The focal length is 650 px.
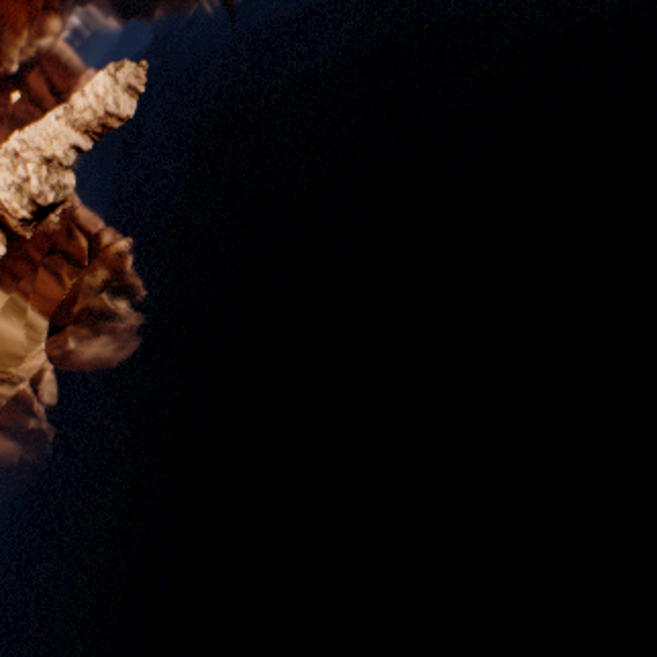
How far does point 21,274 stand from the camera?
49.9ft

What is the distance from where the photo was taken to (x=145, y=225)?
13.2 meters

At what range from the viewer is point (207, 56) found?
1447 cm

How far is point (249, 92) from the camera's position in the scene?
13110mm

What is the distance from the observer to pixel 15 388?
13509mm

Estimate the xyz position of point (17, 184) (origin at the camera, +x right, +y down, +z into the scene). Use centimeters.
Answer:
(-786, -364, 1554)

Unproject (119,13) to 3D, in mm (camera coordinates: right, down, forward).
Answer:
(-6075, -9120, 17822)

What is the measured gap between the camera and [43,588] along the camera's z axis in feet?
35.9

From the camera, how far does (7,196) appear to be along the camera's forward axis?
50.4ft

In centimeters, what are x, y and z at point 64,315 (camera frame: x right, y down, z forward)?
(-573, -32, 1356)

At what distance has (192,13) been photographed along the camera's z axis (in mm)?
15571

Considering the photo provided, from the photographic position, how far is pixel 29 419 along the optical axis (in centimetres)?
1286
